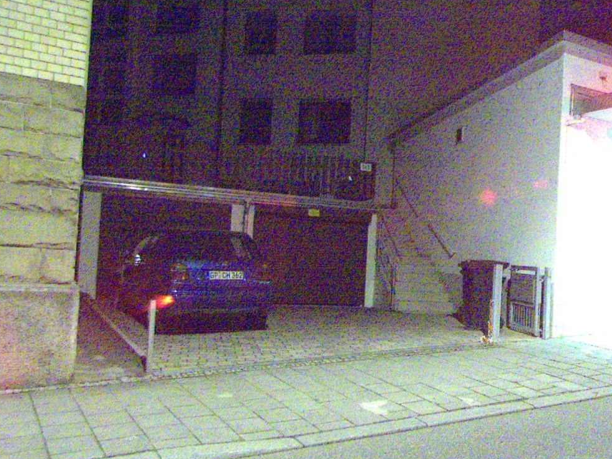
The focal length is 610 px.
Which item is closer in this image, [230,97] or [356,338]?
[356,338]

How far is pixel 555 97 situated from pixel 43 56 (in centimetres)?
681

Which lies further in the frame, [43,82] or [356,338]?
[356,338]

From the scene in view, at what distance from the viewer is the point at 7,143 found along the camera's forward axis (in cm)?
556

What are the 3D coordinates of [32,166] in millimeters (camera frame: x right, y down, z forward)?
(-2392, -534, 5605)

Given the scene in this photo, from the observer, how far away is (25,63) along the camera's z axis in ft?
18.4

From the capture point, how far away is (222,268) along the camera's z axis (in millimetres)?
8290

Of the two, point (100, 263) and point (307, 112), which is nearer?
point (100, 263)

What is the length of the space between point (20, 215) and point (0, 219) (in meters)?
0.16

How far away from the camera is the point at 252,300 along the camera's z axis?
8.47 meters

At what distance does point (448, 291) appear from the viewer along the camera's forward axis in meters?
12.3

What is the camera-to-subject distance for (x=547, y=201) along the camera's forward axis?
347 inches

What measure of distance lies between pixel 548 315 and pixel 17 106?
716 cm

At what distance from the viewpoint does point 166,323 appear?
886cm

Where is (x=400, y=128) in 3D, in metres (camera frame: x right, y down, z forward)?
(2.48, -2.51, 15.80)

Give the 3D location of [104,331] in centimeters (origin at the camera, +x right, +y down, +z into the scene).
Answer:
(-256, 127, 806)

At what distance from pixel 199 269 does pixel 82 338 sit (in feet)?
5.23

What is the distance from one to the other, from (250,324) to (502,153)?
16.7 ft

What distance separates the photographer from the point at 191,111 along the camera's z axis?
19.5 meters

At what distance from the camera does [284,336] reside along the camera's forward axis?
26.4 feet

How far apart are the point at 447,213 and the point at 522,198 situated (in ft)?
10.3

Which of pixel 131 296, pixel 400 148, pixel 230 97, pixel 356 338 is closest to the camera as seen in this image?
pixel 356 338

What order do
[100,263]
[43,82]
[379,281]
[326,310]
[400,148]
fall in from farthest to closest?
[400,148], [379,281], [100,263], [326,310], [43,82]
